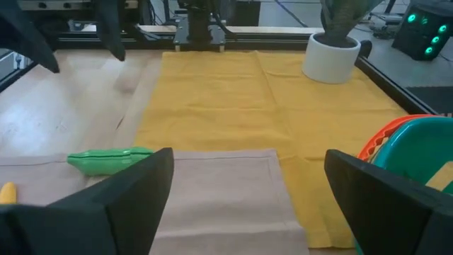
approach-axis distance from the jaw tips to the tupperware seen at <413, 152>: 11.5 centimetres.
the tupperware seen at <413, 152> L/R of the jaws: Right.
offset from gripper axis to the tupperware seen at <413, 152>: 18.3 centimetres to the right / 5.2 centimetres down.
